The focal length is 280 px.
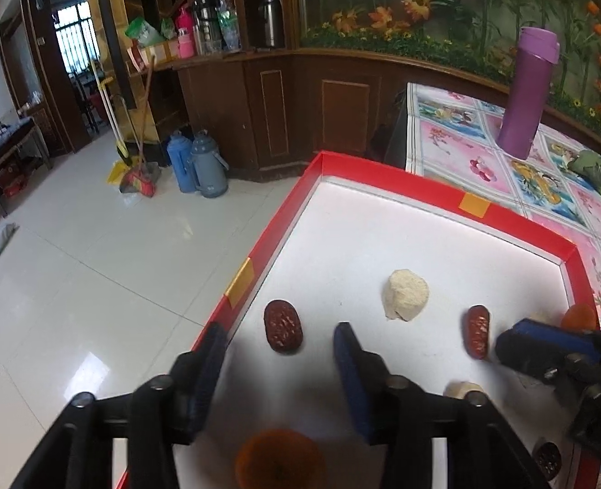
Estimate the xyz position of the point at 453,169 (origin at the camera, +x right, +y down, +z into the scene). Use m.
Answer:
(0.171, -0.083, 0.271)

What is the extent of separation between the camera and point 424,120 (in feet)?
1.16

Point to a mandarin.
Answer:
(280, 467)

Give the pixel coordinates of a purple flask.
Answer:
(529, 93)

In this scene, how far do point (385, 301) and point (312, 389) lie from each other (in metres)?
0.06

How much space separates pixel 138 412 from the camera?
5.7cm

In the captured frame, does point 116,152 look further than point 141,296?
Yes

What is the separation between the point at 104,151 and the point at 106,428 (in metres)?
2.94

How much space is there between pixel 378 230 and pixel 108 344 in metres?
1.14

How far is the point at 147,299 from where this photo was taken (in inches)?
40.70

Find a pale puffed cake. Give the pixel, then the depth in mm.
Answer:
(406,296), 135 mm

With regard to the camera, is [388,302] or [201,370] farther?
[388,302]

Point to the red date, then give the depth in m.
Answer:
(282, 326), 0.126 m

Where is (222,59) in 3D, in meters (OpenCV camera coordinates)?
(-0.335, -0.843, 1.040)

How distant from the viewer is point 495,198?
246mm

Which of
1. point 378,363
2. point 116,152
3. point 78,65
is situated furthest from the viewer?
point 78,65

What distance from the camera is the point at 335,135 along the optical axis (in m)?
1.32

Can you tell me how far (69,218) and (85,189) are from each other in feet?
1.11

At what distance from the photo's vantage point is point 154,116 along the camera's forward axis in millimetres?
1491

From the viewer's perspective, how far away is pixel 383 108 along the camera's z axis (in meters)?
1.13

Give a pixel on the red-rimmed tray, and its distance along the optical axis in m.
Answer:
(404, 184), 0.204 m

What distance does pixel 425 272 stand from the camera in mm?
167
